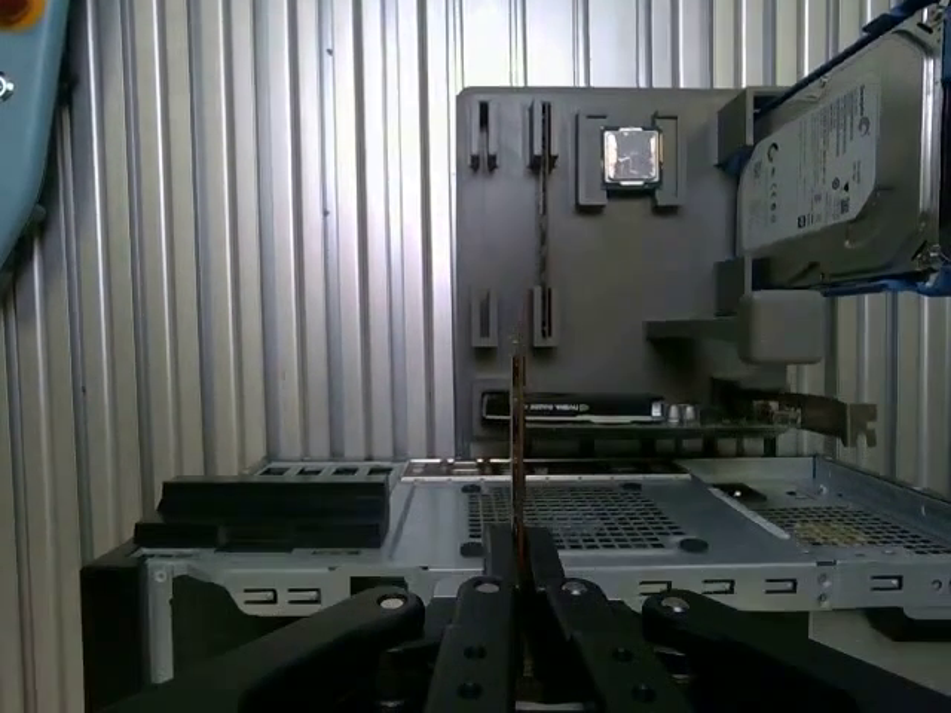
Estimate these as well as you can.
The width of the processor chip at <632, 147> is 34 mm.
